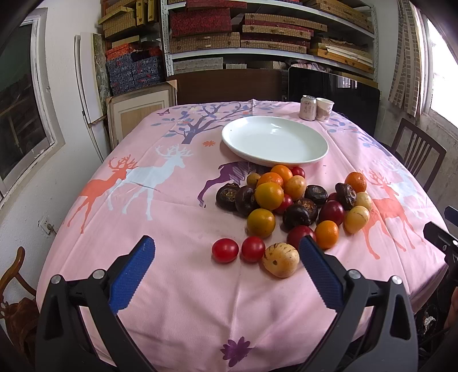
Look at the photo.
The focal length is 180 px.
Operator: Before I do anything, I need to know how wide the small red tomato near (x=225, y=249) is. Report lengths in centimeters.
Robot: 3.1 cm wide.
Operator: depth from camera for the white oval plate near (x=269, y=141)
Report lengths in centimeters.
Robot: That's 42.7 cm.
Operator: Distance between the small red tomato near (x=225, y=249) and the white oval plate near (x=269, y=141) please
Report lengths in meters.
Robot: Estimated: 0.322 m.
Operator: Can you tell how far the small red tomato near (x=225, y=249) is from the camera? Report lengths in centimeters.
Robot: It's about 19.0 cm away.
